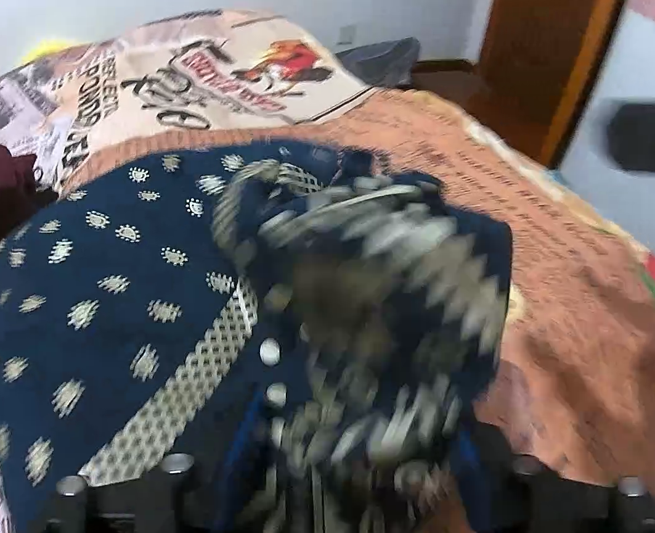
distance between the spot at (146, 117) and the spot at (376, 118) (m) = 0.238
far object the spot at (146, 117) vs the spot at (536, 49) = spot at (536, 49)
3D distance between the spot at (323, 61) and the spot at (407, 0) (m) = 1.324
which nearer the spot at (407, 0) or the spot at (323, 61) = spot at (323, 61)
